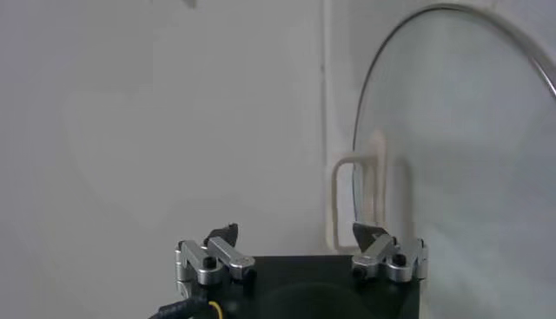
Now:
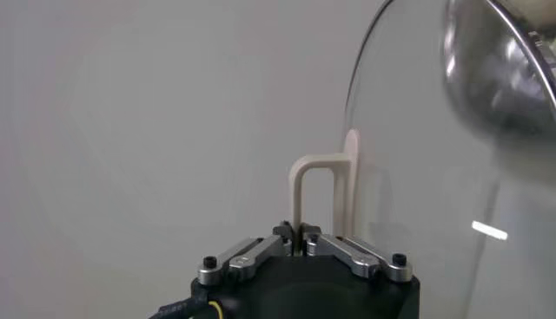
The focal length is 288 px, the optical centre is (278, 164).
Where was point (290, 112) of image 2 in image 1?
[114, 55]
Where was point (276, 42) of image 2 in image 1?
out of view
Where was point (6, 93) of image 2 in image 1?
out of view
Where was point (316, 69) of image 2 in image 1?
[130, 12]
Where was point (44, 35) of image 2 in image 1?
out of view
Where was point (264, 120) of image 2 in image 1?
[92, 67]
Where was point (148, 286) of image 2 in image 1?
[12, 256]
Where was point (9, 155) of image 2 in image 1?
out of view
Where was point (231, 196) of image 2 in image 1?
[76, 146]
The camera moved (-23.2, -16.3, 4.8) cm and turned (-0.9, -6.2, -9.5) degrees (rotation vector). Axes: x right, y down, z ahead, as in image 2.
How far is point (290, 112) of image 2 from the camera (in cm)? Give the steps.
Match in image 1: (114, 55)
Lens distortion: small
Without the rotation = (114, 55) rotated by (0.9, 6.2, 9.5) degrees = (171, 33)
Disparity in x = 171 - 290 = -119 px
Pixels from centre = 171 - 278 = -107 px
Depth = (focal length * move right - pixels from centre * move ahead) / disparity = (288 * (-23.2) - (-107) * 4.8) / (-119) = (-6681.6 - (-513.6)) / (-119) = -6168 / (-119) = 51.8 cm
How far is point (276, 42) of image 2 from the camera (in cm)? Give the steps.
Match in image 1: out of view, so can't triangulate
Estimated depth: about 50.8 cm
